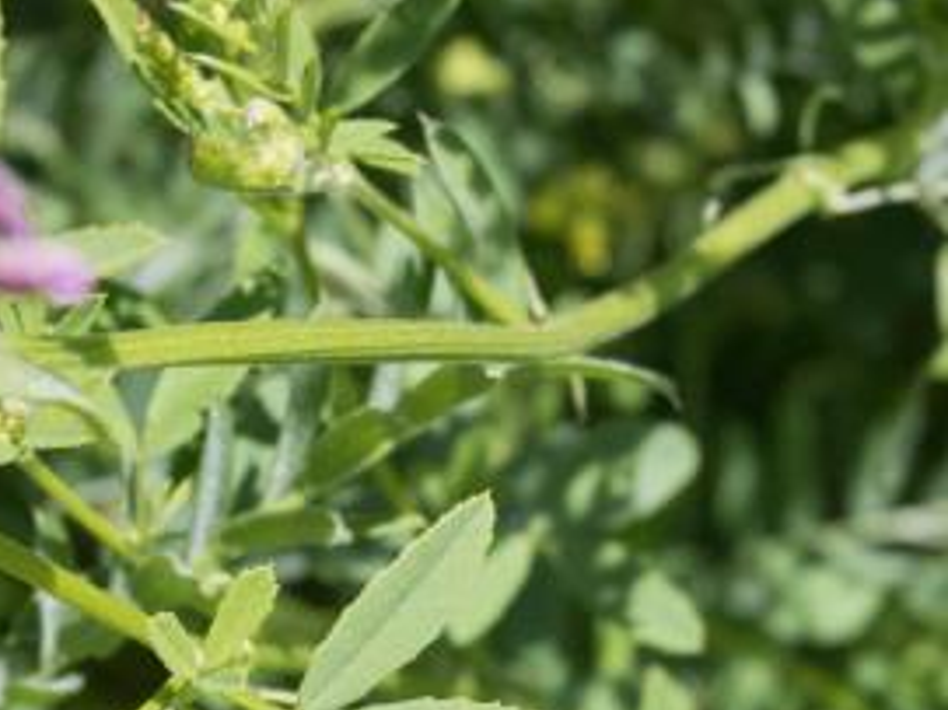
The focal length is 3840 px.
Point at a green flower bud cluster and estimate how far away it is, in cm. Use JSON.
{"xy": [253, 152], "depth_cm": 33.7}
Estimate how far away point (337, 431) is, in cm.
35.9
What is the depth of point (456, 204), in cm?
37.6
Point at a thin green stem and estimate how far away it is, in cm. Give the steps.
Position in the image: (508, 341)
Edges: (68, 348), (900, 159)
Apparent size = sqrt((900 - 68)^2 + (348 - 159)^2) = 853 px
Physical size ≈ 7.8 cm
Depth = focal length * physical size / apparent size = 3840 * 7.8 / 853 = 35.1 cm
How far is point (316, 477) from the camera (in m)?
0.364
